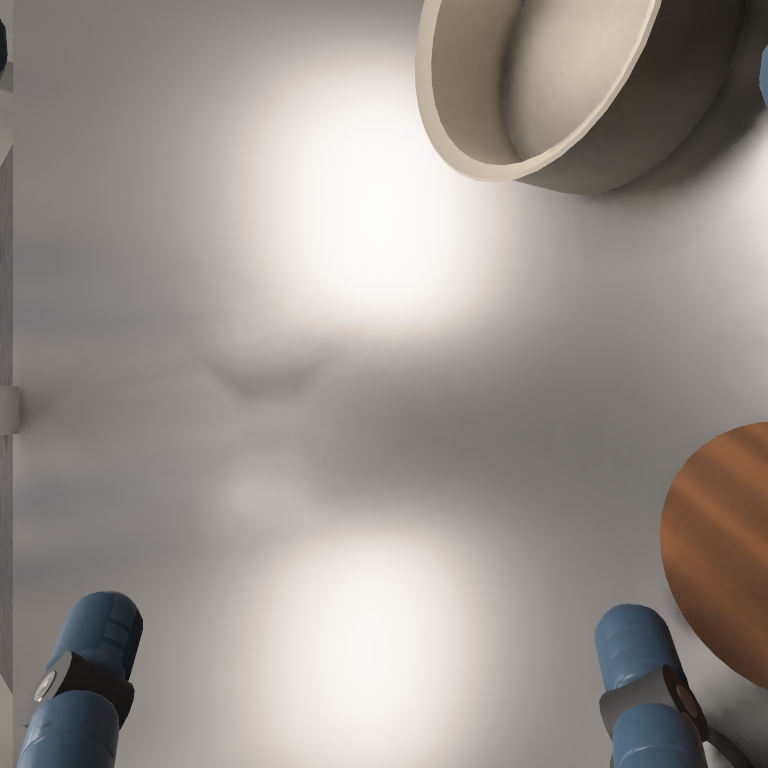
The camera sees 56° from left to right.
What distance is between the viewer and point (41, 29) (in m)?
1.055

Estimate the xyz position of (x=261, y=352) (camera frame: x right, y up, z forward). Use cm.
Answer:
(-8.0, 2.1, 46.6)

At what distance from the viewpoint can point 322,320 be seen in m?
0.404

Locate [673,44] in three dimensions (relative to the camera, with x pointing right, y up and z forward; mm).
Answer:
(81, 94, 199)

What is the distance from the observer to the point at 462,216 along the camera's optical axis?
310mm

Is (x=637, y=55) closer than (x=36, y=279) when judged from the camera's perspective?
Yes

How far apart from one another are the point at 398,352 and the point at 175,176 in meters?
0.347

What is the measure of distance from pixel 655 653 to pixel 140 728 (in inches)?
23.77

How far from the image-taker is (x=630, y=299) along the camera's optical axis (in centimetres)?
24.2

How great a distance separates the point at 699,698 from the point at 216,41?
0.517 metres

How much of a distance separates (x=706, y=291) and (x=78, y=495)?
0.801 metres

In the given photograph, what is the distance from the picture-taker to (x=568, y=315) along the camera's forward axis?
26.3cm

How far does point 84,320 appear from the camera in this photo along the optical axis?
83.7cm

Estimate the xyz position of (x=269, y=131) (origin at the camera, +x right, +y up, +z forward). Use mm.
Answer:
(-73, 162, 459)

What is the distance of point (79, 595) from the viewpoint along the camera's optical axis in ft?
2.772

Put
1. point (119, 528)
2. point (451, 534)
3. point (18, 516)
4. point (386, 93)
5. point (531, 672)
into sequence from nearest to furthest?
point (531, 672), point (451, 534), point (386, 93), point (119, 528), point (18, 516)

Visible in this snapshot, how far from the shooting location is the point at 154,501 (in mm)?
632

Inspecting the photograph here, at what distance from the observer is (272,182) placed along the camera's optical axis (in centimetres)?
45.5

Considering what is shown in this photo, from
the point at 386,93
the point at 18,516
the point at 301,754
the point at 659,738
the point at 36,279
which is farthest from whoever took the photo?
the point at 18,516

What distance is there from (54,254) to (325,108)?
703 mm

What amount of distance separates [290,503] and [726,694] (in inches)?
10.66

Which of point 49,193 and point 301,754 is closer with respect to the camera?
point 301,754
